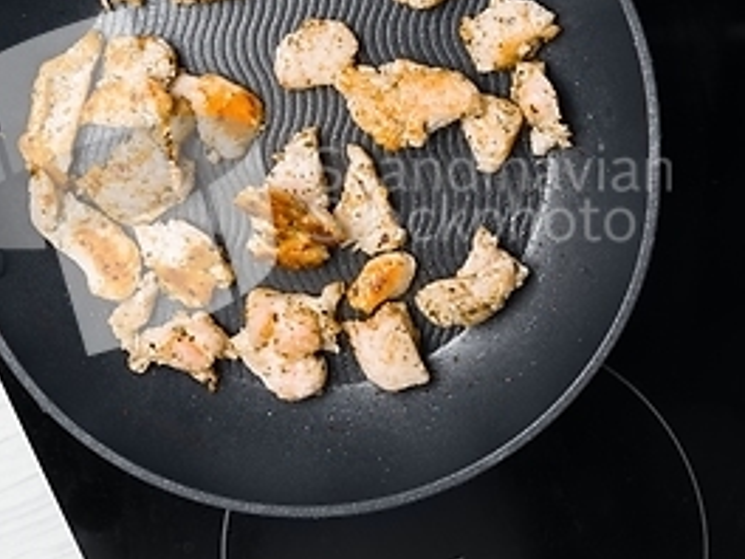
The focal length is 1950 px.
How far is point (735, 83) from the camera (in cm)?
77.2
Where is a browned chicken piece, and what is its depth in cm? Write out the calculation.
Position in the image: (404, 100)
Endpoints: (348, 100), (478, 100)
Span in the image = 478 − 348 = 130 px
Physical span ≈ 5.1 cm
Distance = focal length × physical span ÷ span in the image = 1950 × 5.1 ÷ 130 = 76.5 cm
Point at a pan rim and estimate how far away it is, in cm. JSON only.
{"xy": [647, 105], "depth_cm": 73.9}
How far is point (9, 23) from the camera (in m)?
0.78
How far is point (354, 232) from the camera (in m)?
0.79
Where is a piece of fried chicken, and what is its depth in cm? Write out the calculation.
Position in the image: (60, 108)
Endpoints: (38, 170), (83, 35)
Span in the image = √((83 − 38)² + (170 − 35)²) = 142 px
Physical span ≈ 5.7 cm
Distance = focal length × physical span ÷ span in the image = 1950 × 5.7 ÷ 142 = 78.3 cm
